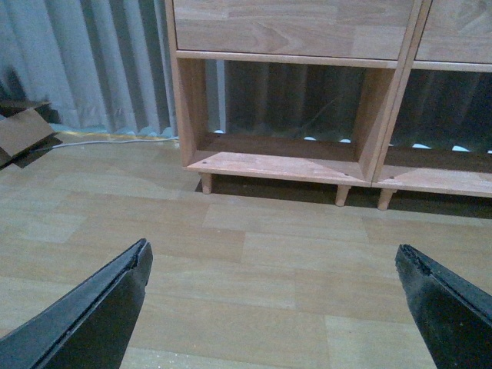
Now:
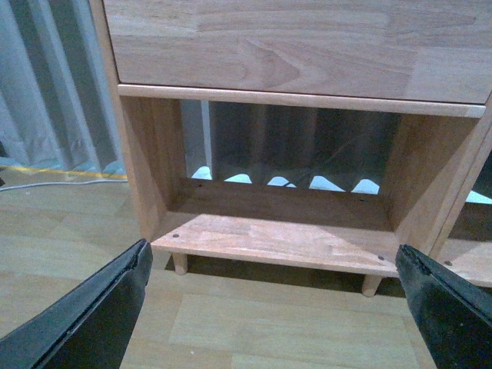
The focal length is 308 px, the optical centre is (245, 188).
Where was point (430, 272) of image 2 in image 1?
on the gripper
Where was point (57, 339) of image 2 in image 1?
on the gripper
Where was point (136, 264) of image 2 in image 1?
on the gripper
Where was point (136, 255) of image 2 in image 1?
on the gripper
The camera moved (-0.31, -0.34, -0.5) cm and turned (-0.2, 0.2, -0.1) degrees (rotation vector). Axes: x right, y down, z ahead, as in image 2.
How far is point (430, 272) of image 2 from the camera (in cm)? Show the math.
Match in image 1: it moves with the camera, so can't triangulate
Estimated depth ~ 8.5 cm
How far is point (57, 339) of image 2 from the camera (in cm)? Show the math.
Match in image 1: it moves with the camera, so can't triangulate
Estimated depth ~ 6.0 cm
